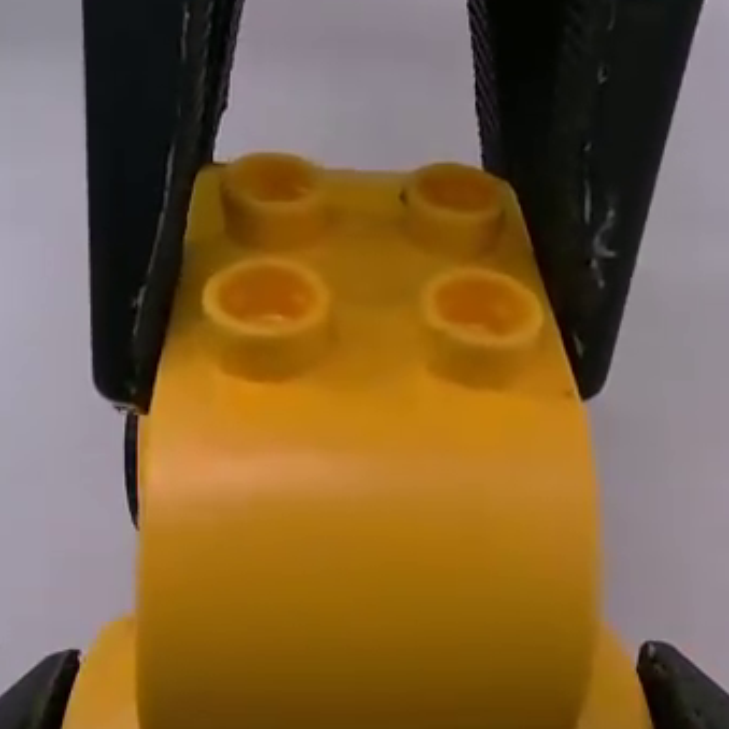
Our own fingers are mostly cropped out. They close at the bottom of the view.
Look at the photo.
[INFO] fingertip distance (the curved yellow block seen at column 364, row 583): 4.1 centimeters.
